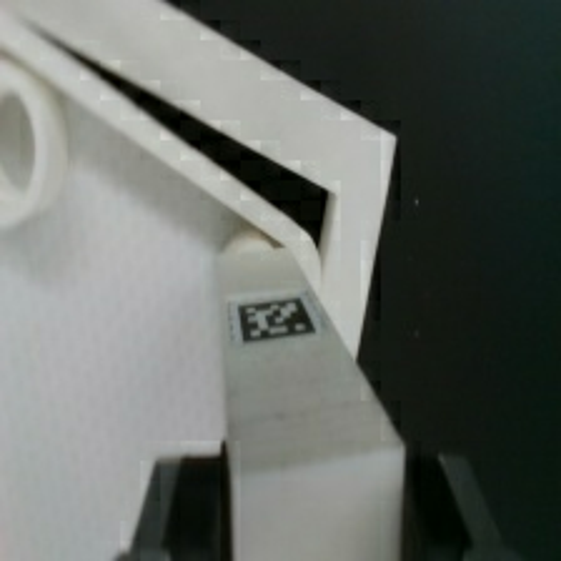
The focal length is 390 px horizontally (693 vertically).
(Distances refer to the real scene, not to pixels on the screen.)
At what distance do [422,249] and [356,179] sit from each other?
0.051m

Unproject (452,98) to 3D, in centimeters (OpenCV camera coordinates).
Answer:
(8.2, -4.9, 19.5)

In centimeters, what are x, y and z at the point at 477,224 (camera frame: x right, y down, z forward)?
(9.7, -1.5, 20.0)

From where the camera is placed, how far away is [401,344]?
20.4 cm

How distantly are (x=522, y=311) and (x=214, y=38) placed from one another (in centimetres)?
17.0

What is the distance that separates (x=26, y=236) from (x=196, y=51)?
101 millimetres

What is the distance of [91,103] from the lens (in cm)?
16.8

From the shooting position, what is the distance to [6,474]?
20.0 centimetres

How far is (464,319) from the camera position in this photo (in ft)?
0.668

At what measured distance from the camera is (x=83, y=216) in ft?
0.625

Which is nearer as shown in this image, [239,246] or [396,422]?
[239,246]

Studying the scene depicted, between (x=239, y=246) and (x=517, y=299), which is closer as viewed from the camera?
(x=239, y=246)

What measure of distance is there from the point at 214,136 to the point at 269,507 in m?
0.137

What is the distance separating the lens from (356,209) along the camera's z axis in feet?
0.561

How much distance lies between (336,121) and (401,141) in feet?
0.149

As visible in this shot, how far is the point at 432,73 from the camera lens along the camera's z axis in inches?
7.62

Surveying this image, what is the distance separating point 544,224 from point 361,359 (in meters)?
0.100

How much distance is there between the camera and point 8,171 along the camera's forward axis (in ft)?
0.554

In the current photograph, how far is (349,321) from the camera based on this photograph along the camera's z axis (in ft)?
0.573

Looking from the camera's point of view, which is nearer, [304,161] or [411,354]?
[304,161]

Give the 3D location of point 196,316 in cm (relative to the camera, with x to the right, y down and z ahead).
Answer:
(-4.4, 1.1, 19.7)
